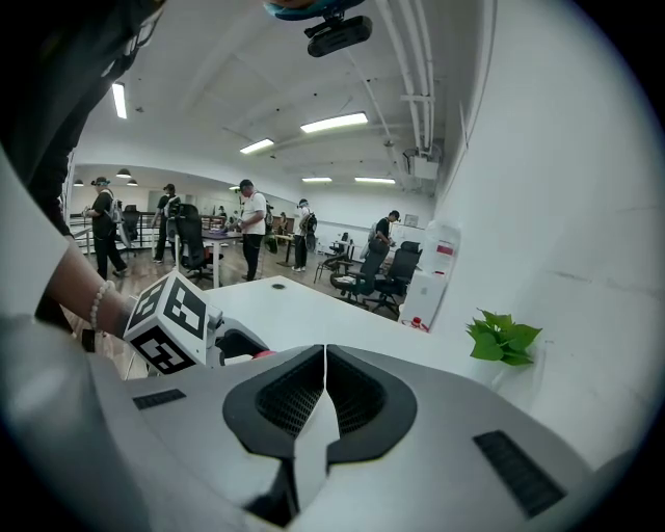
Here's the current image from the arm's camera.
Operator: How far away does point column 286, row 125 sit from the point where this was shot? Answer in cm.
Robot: 285.8 cm.
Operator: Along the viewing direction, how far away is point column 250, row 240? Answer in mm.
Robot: 2268 mm.
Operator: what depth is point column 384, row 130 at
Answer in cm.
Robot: 250.3 cm.
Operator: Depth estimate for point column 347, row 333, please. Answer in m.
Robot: 0.437 m.
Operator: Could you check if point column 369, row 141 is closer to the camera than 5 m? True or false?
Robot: True.
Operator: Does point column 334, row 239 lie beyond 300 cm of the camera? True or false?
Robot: True.
